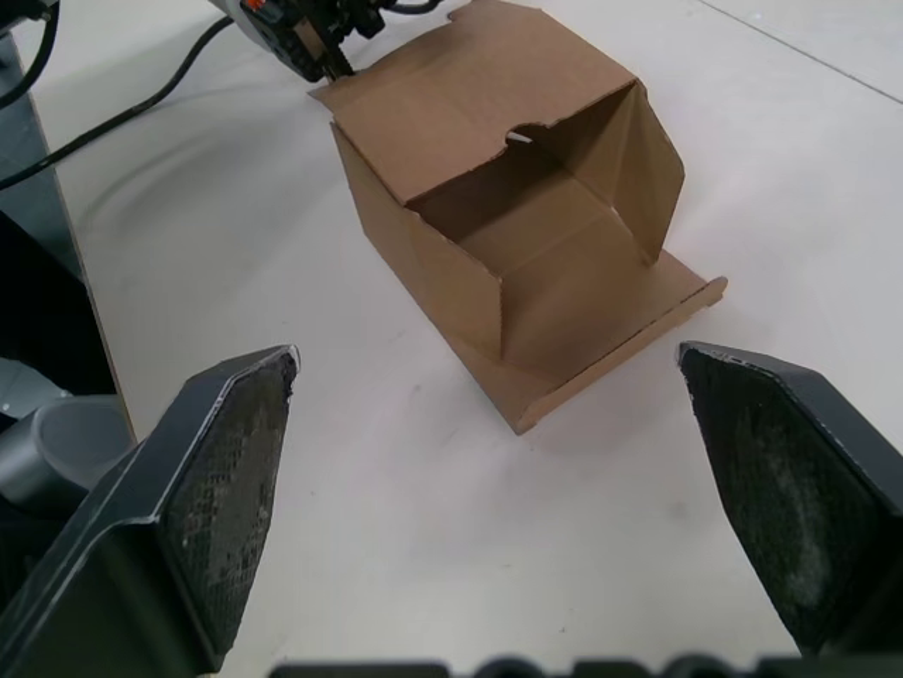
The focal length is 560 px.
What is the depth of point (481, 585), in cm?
19.2
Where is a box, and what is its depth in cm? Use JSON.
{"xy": [566, 264], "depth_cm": 25.6}
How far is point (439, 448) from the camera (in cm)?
22.2
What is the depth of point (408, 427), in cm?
22.9
